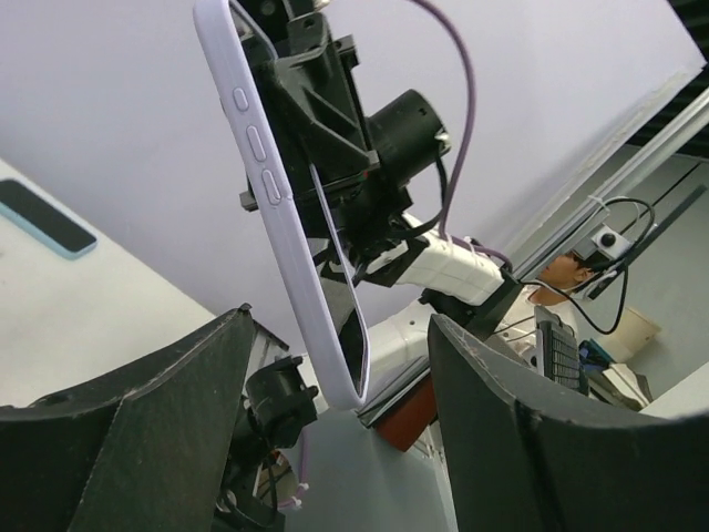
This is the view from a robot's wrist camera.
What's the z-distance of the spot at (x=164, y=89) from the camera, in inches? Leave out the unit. 27.2
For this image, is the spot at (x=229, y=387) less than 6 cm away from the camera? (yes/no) No
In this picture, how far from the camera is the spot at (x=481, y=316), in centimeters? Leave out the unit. 54.3
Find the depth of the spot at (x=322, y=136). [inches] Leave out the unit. 7.7
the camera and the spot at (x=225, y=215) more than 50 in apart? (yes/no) No
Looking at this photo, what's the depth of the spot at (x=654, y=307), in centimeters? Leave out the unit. 263.6
